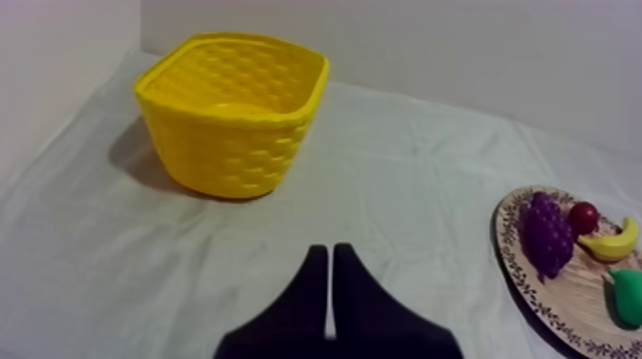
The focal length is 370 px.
how far between the surface at <35, 218> and the surface at <205, 107>
Report lengths in centimeters.
28.8 centimeters
quick check: the surface at <375, 187> or the surface at <599, 57> closer to cam?
the surface at <375, 187>
Need depth of the surface at <35, 218> from the camera. Report lengths in centimeters.
31.3 centimeters
How far off is the surface at <599, 57> from the surface at <532, 69>? Report lengths in centimeters.
19.4 centimeters
Depth reading at the surface at <74, 294>? Report lengths in centimeters.
26.5 centimeters
